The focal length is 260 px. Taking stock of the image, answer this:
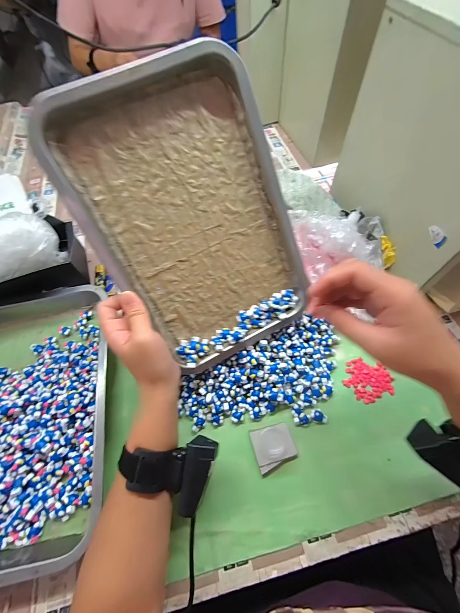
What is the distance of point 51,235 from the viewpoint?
398 mm

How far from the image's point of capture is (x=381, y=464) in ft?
1.045

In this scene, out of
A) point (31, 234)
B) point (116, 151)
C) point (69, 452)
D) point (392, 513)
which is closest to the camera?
point (116, 151)

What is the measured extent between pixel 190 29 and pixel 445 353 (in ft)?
4.139

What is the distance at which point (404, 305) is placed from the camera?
199 millimetres

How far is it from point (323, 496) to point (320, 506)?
0.44 inches

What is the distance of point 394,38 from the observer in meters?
0.328

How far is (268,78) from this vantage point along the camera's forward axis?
62.5cm

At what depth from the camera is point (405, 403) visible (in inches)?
13.60

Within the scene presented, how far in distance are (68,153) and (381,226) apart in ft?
1.420

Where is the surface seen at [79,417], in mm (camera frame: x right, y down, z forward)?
(-197, 145, 341)

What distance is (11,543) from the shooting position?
30.2cm

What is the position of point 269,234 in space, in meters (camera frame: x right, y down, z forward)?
(0.050, -0.092, 0.333)

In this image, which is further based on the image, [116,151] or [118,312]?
[118,312]

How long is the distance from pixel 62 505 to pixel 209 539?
0.177 metres

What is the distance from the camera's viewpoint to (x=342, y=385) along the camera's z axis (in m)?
0.365

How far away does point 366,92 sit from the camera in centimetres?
39.1

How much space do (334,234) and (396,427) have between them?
27.4cm

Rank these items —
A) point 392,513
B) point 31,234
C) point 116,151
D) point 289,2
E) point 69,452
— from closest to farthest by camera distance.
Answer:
point 116,151 → point 392,513 → point 69,452 → point 31,234 → point 289,2

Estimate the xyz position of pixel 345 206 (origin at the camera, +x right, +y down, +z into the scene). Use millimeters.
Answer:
(224, -194, 511)

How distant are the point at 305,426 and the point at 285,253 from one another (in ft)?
0.742

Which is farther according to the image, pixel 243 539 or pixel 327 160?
pixel 327 160

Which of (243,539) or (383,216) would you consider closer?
(243,539)
